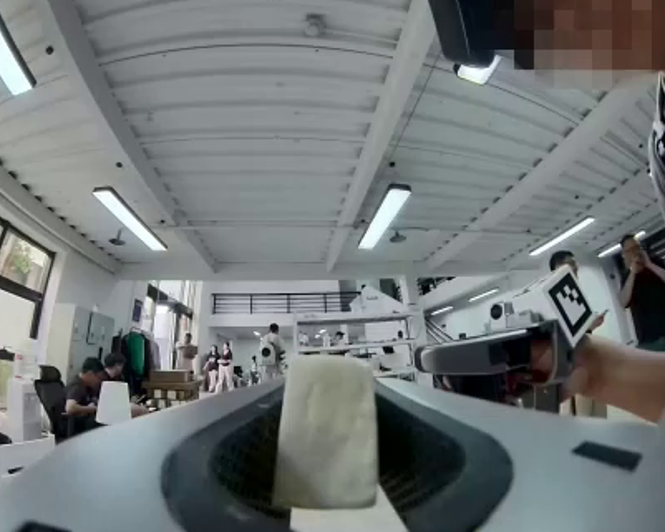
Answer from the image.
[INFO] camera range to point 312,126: 6ft
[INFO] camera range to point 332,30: 4ft
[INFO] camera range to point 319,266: 14ft
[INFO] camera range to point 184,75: 4ft
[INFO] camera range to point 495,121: 6ft
